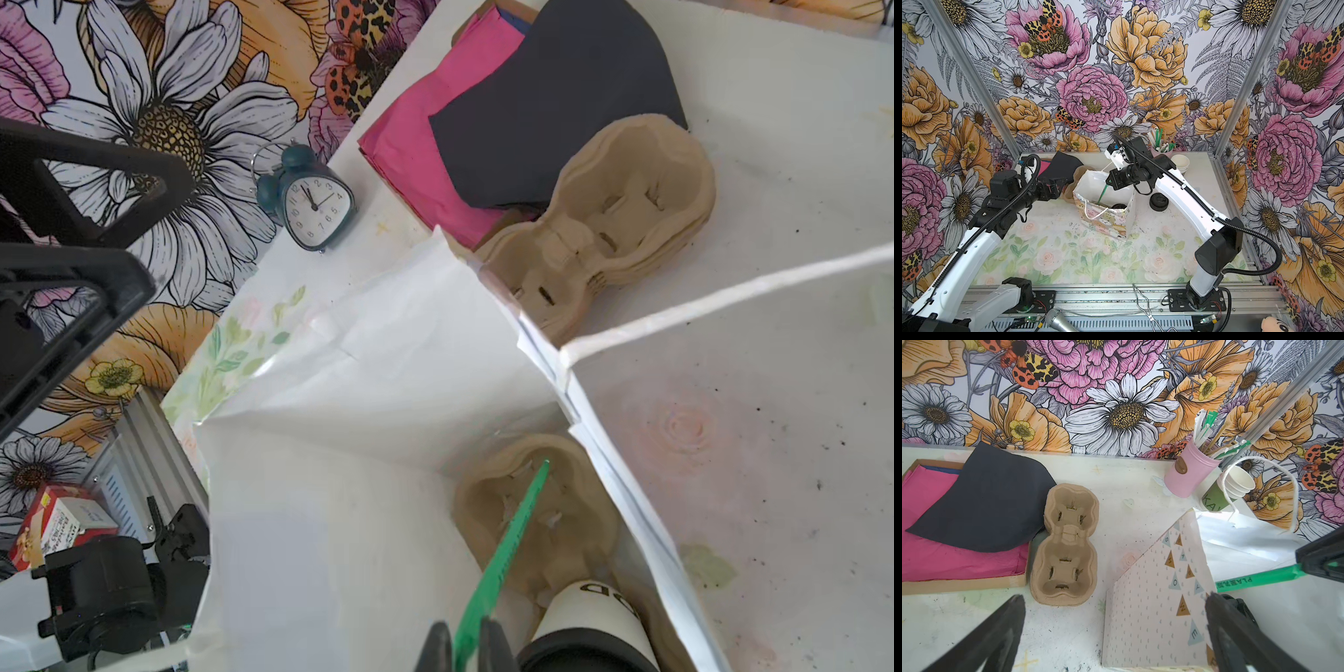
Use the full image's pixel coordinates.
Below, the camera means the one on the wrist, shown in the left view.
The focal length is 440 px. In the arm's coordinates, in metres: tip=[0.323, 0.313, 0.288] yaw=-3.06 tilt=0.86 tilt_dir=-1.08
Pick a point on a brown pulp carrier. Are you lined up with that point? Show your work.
Brown pulp carrier: at (570, 518)
Where the gripper would land if lowered straight down: (610, 567)
Error right in the image ≈ -0.023 m
Error up in the image ≈ 0.033 m
Image right, in the arm's axes = (cos(yaw), sin(yaw)) = (cos(-3.06), sin(-3.06)) = (-0.997, -0.082)
Image up, in the arm's axes = (-sin(yaw), cos(yaw)) = (0.082, -0.997)
Move = error right × image right + error up × image up = -0.023 × (-0.997, -0.082) + 0.033 × (0.082, -0.997) = (0.026, -0.031) m
Goal = tip + move = (0.323, 0.313) + (0.026, -0.031) = (0.349, 0.282) m
Length of the move = √(0.026² + (-0.031)²) = 0.040 m
Lined up (within 0.02 m)? 0.040 ≥ 0.02, so no
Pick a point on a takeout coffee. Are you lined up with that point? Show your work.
Takeout coffee: at (589, 611)
Where the gripper would land if lowered straight down: (610, 567)
Error right in the image ≈ -0.001 m
Error up in the image ≈ -0.016 m
Image right, in the arm's axes = (cos(yaw), sin(yaw)) = (cos(-3.06), sin(-3.06)) = (-0.997, -0.082)
Image up, in the arm's axes = (-sin(yaw), cos(yaw)) = (0.082, -0.997)
Move = error right × image right + error up × image up = -0.001 × (-0.997, -0.082) + (-0.016) × (0.082, -0.997) = (0.000, 0.016) m
Goal = tip + move = (0.323, 0.313) + (0.000, 0.016) = (0.323, 0.329) m
Length of the move = √(0.000² + 0.016²) = 0.016 m
Lined up (within 0.02 m)? 0.016 < 0.02, so yes
